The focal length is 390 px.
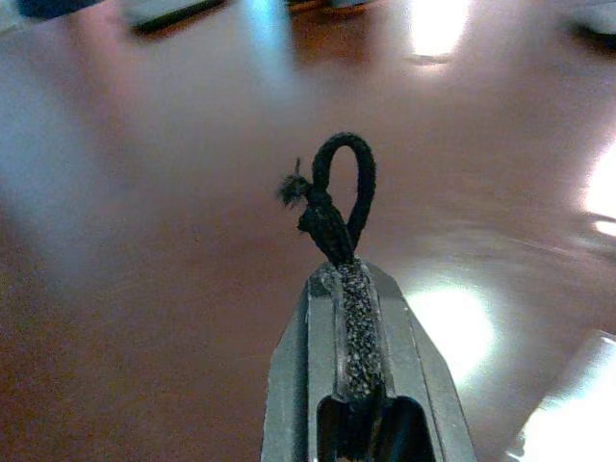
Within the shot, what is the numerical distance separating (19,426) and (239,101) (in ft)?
0.868

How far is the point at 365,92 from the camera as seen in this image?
1.054 feet

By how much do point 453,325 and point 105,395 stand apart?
0.143 meters

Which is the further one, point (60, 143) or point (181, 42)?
point (181, 42)

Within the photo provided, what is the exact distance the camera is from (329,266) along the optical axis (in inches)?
3.91

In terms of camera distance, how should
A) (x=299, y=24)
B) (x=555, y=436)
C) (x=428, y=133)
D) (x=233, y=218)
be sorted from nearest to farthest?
(x=555, y=436), (x=233, y=218), (x=428, y=133), (x=299, y=24)

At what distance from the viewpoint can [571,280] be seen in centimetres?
17.1

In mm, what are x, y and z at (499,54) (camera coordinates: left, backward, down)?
(-170, -346, -154)

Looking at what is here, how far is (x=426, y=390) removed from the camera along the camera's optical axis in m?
0.070

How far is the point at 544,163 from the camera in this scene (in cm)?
23.1

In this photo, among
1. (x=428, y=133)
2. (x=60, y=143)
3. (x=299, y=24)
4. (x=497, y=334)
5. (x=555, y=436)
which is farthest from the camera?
(x=299, y=24)

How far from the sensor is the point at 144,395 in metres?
0.156

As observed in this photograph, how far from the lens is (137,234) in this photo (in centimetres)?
22.7

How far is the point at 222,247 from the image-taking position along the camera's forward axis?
21.1 centimetres

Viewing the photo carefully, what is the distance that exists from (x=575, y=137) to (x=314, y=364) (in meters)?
0.255

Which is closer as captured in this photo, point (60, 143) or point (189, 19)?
point (60, 143)

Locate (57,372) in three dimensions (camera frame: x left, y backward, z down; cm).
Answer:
(10.5, -16.8, 6.0)

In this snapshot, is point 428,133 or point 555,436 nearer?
point 555,436

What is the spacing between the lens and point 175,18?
515 millimetres

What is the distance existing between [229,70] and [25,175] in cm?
20.1

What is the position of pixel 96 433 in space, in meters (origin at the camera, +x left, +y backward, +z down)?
(0.077, -0.147, 0.075)

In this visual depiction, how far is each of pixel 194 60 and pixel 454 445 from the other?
43.9cm

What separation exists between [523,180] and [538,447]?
14.5 centimetres
